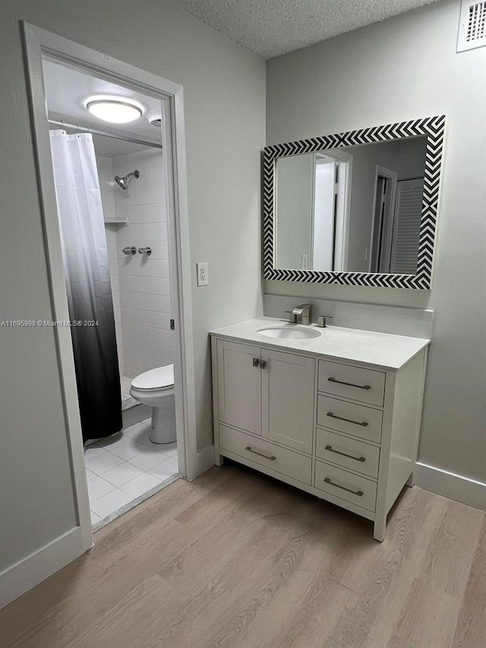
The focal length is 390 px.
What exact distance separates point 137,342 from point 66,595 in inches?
91.4

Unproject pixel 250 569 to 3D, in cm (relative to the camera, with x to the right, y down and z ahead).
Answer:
(3, 102, 164)

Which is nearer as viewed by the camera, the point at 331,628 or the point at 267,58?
the point at 331,628

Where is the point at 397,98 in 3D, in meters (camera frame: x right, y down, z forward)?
(0.74, -1.08, 1.90)

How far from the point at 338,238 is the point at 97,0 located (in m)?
1.48

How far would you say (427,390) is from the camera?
2.03 metres

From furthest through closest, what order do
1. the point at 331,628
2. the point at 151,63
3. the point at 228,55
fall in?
1. the point at 228,55
2. the point at 151,63
3. the point at 331,628

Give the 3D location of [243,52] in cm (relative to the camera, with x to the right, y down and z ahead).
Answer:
(0, -147, 213)

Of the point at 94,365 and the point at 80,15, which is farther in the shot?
the point at 94,365

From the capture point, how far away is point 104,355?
257 centimetres

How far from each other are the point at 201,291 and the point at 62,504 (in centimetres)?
115

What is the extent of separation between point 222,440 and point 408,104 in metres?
1.99

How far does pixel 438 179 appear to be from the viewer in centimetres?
181

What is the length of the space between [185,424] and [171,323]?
22.3 inches

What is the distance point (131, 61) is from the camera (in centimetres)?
162

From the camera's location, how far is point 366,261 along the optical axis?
6.82 ft

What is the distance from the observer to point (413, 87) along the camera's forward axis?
6.07 ft

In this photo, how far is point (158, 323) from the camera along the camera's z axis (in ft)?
11.3

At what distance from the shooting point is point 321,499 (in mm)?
2021

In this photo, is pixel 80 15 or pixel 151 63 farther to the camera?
pixel 151 63

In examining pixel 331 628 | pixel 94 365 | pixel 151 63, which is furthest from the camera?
pixel 94 365

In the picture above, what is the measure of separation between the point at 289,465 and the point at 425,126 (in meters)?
1.74

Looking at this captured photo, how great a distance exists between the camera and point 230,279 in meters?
2.27
